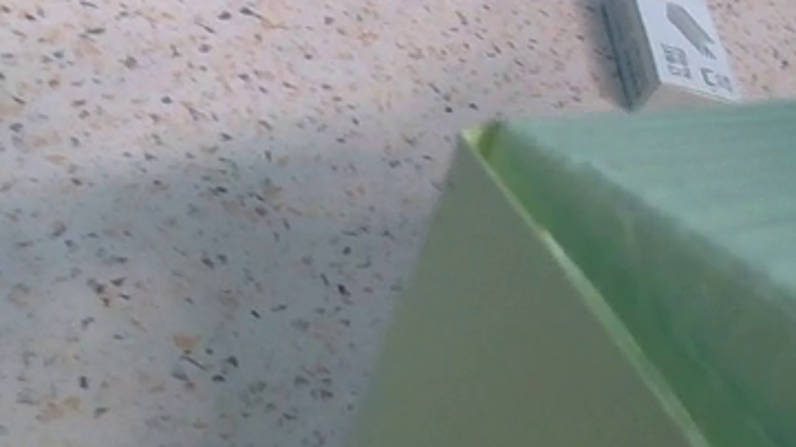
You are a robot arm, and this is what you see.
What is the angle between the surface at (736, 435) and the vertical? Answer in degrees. 11
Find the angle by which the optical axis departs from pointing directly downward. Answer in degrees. 45
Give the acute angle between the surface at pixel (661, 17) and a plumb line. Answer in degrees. 88
